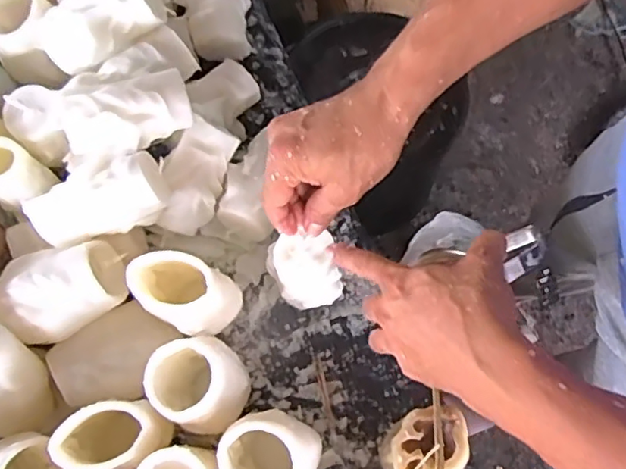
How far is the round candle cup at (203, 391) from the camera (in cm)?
52.1
